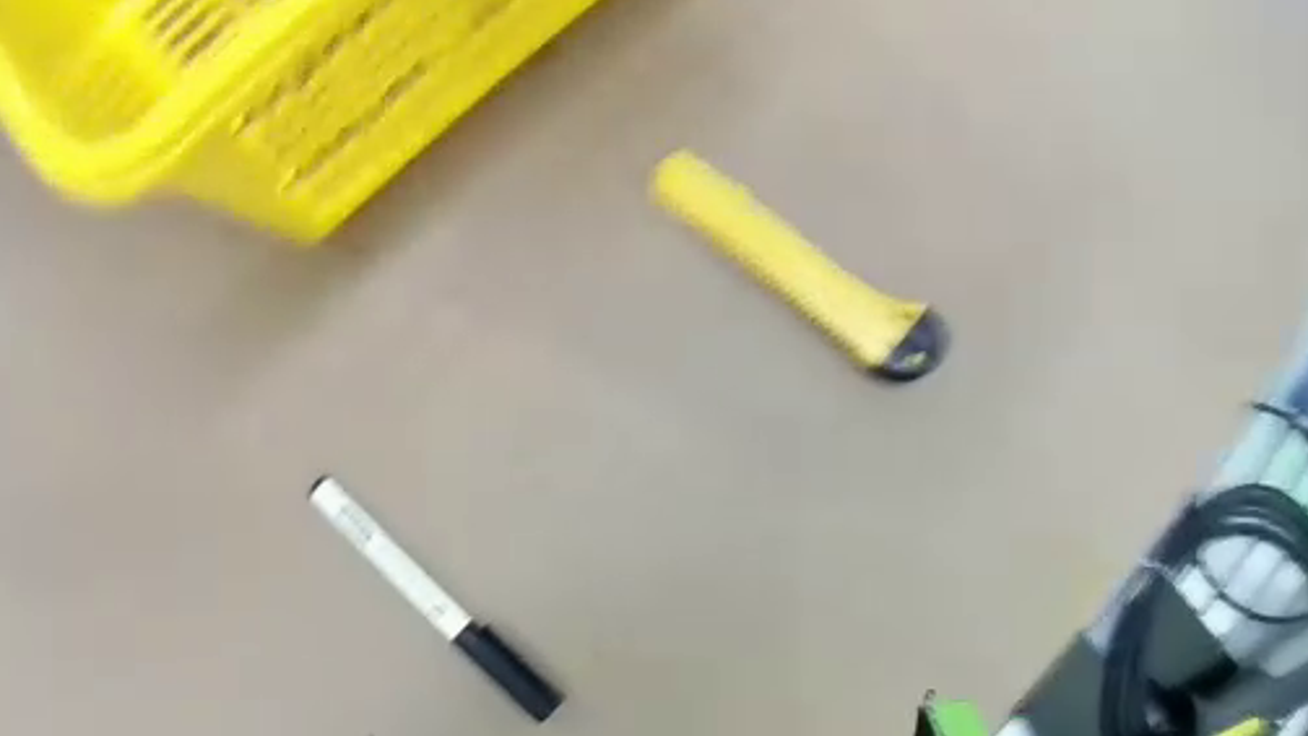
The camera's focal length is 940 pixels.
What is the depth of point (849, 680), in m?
0.388
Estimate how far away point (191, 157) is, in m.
0.240
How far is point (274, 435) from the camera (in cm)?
39.4
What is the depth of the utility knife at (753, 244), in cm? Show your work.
Actual size ≈ 14.8 cm
Endpoints: (653, 177), (936, 366)
Size in the image = √((936 - 653)² + (366 - 177)²) = 340 px
Distance = focal length · actual size / size in the image = 940 · 14.8 / 340 = 40.9 cm
